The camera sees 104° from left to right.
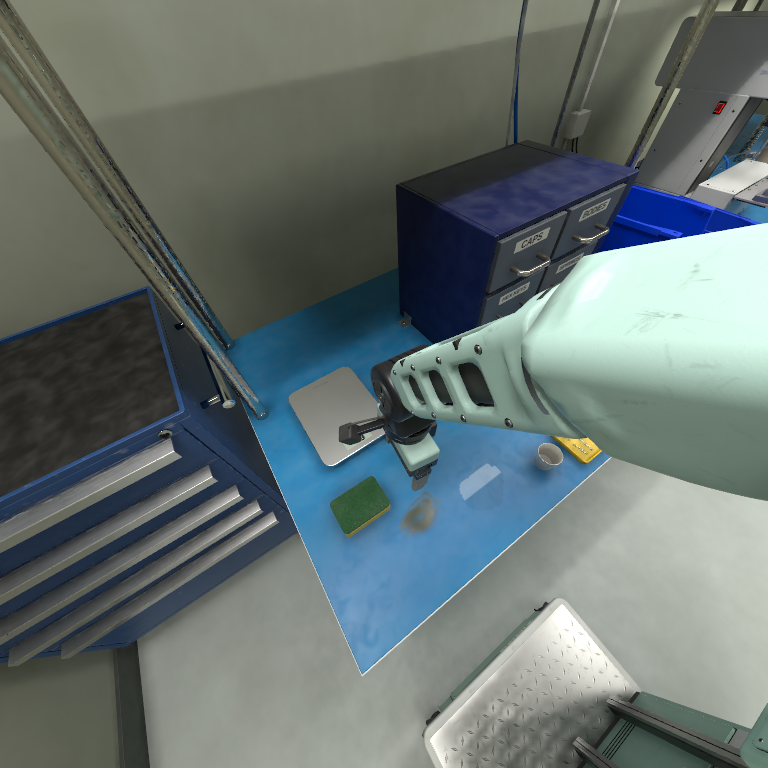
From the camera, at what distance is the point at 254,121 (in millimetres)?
784

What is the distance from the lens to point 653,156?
1.09 m

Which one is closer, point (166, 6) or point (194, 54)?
point (166, 6)

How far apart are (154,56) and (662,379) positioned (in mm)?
1040

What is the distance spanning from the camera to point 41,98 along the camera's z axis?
27.0cm

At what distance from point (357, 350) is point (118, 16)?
0.79m

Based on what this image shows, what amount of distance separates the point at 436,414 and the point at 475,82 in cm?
134.4

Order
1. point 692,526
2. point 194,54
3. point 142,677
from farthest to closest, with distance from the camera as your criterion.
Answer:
point 692,526 → point 142,677 → point 194,54

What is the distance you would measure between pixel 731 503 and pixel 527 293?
146.1 centimetres

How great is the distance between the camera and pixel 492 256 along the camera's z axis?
0.50m

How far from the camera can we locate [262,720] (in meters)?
0.96

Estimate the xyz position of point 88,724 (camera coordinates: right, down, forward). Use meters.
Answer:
(-0.827, 0.954, 0.842)

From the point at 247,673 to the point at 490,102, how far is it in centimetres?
220.8

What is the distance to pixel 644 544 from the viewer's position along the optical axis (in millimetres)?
1183

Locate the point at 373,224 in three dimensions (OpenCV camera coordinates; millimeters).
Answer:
(-41, -620, 1169)

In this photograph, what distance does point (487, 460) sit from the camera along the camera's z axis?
0.61 metres

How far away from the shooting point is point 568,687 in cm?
85.2

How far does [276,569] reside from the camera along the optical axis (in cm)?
121.5

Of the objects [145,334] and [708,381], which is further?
[145,334]

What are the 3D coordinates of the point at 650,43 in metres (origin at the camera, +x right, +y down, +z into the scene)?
(1.190, -1.521, 1.343)

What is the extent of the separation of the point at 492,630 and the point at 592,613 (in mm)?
363

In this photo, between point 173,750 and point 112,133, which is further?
point 173,750

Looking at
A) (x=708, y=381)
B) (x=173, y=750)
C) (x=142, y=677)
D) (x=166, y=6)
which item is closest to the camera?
(x=708, y=381)
